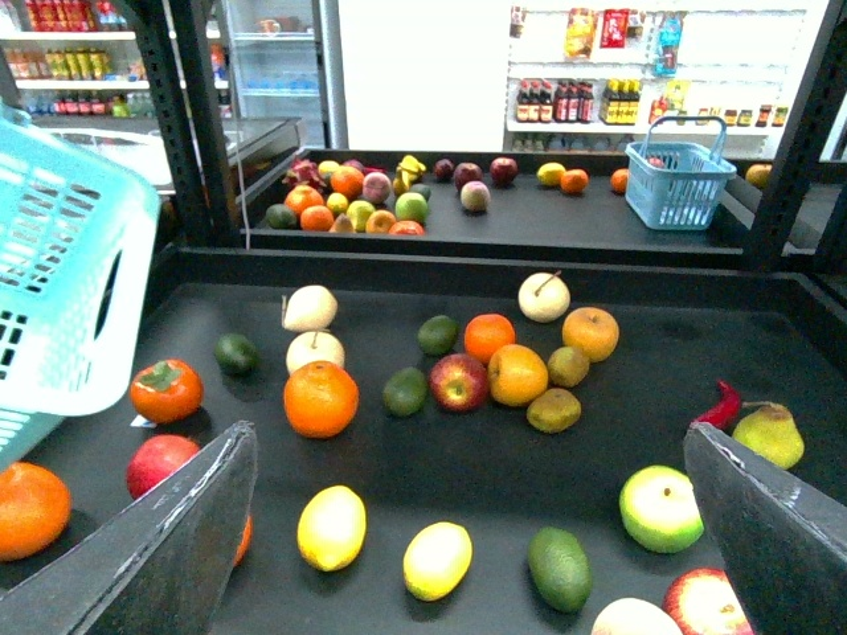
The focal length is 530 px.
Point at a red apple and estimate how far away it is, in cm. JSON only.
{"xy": [457, 376], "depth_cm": 70.7}
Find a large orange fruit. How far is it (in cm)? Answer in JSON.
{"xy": [319, 393], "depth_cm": 65.5}
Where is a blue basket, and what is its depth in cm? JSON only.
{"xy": [675, 195], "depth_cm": 124.7}
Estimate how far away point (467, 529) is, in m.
0.570
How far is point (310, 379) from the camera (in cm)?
66.2
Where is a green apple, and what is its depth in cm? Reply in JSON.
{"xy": [659, 512], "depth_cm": 52.7}
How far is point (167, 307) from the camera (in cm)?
98.6
